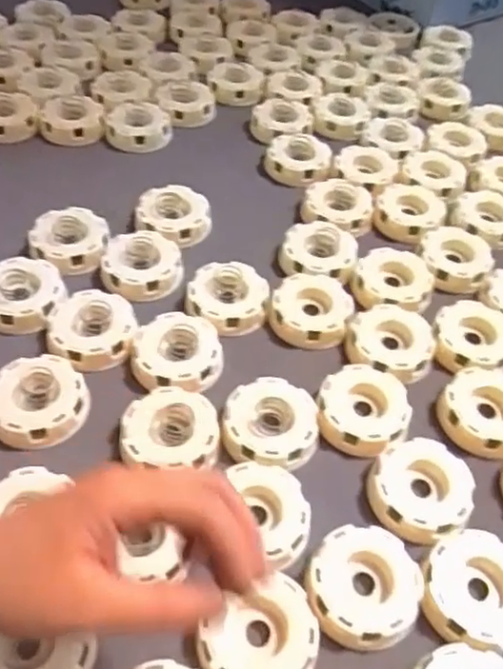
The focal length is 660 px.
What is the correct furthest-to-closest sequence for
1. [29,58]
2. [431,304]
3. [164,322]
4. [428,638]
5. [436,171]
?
[29,58]
[436,171]
[431,304]
[164,322]
[428,638]

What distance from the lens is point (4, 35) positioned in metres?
0.784

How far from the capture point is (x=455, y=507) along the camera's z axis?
427 mm

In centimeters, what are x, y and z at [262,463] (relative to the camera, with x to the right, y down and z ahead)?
(0.7, 8.6, 44.3)

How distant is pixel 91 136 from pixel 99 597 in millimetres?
541

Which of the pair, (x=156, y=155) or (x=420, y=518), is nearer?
(x=420, y=518)

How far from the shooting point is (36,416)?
0.452 meters

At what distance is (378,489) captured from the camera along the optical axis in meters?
0.435

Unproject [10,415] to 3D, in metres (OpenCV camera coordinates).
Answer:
(-0.163, 0.054, 0.452)

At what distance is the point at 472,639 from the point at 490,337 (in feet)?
0.784

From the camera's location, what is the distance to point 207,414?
0.466m

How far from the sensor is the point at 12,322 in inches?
20.36

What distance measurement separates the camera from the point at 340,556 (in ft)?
1.346

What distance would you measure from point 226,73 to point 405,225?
1.006ft

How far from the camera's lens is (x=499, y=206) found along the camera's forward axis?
2.092ft

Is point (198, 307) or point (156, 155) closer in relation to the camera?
point (198, 307)

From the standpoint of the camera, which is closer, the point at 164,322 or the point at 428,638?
the point at 428,638

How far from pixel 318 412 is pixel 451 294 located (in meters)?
0.189

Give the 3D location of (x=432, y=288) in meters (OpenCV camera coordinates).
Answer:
(0.154, -0.039, 0.557)

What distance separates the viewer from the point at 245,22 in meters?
0.861

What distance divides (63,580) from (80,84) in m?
0.612

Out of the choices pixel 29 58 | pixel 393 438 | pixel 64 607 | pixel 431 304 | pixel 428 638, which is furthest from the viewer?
pixel 29 58

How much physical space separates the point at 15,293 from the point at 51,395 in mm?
111
